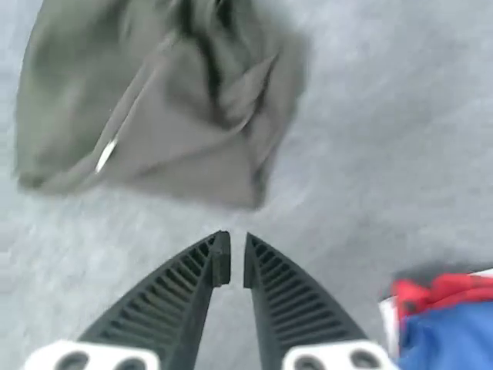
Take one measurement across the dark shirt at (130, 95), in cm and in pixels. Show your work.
True size ≈ 19.1 cm
Endpoints: (19, 88), (294, 107)
Apparent size = √((294 - 19)² + (107 - 88)²) = 276 px
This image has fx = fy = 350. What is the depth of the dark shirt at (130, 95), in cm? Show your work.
Distance from the camera = focal length · true size / apparent size = 350 · 19.1 / 276 = 24.2 cm
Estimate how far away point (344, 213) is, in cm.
27.1
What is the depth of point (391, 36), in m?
0.26
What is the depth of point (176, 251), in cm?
26.2
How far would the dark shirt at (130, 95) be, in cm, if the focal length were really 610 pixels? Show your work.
Distance from the camera = focal length · true size / apparent size = 610 · 19.1 / 276 = 42.2 cm
